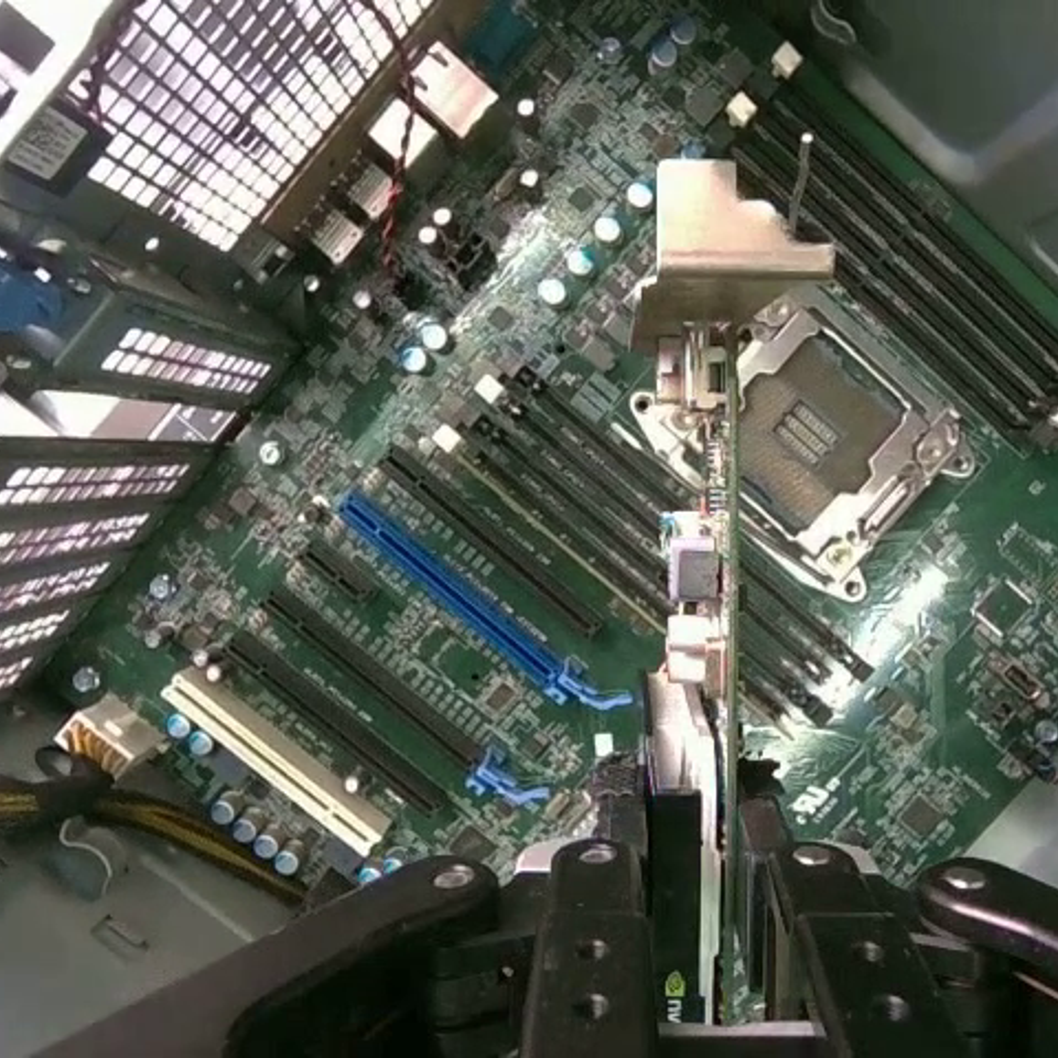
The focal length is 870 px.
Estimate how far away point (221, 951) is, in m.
0.26
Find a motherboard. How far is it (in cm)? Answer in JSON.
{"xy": [406, 594], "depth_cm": 29.1}
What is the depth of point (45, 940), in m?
0.22
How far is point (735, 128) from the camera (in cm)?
26.7
